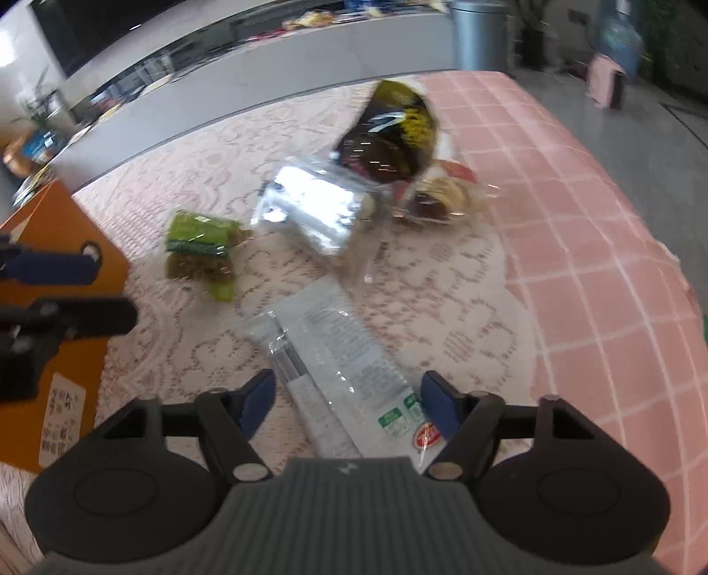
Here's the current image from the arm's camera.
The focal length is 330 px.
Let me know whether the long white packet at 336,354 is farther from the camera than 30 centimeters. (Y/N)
N

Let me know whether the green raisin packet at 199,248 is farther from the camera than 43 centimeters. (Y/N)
N

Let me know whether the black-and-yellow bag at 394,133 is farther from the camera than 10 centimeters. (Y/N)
Y

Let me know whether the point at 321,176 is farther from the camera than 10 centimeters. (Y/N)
Y

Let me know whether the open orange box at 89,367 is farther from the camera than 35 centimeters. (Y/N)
N

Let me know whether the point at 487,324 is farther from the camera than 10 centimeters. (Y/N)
Y

